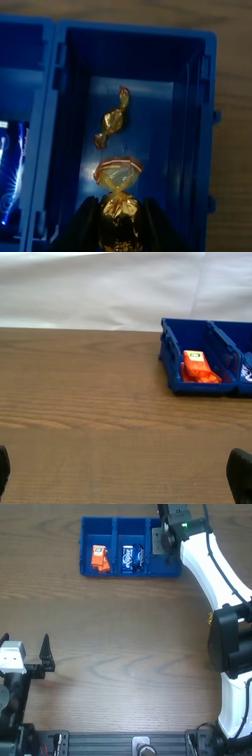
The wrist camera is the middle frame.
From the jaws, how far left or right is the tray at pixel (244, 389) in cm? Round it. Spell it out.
Nineteen centimetres to the right

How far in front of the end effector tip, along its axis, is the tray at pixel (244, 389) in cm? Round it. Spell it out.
Twenty-six centimetres

